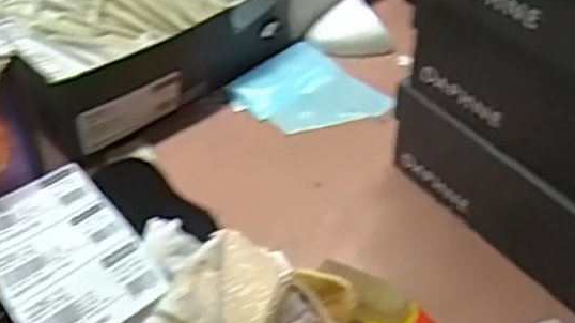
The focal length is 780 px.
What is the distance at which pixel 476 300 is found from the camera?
0.611 metres

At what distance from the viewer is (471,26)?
1.773 ft

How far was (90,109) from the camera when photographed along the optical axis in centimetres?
65.8

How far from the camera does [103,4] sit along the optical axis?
2.680ft

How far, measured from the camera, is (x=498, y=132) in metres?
0.562

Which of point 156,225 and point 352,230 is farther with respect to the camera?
point 352,230

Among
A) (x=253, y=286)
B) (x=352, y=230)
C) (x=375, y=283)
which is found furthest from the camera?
(x=352, y=230)

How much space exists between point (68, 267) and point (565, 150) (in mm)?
359

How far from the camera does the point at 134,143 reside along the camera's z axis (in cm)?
70.3

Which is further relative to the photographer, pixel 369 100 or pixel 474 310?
pixel 369 100

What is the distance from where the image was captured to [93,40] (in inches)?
31.07

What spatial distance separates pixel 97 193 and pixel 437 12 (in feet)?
0.963

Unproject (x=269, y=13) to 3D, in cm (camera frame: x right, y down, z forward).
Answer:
(-1.7, -13.8, 73.5)

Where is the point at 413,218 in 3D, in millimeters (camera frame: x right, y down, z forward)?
(103, 47, 643)

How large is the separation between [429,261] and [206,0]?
362 mm

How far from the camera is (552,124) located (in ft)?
1.733

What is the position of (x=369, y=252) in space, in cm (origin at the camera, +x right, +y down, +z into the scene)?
(6.8, 7.6, 65.2)

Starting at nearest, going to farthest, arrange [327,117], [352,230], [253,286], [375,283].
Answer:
[253,286]
[375,283]
[352,230]
[327,117]

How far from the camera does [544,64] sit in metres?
0.506

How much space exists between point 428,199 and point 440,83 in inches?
4.14

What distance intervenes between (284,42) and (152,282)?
0.998 feet

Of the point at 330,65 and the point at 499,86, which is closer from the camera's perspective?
the point at 499,86
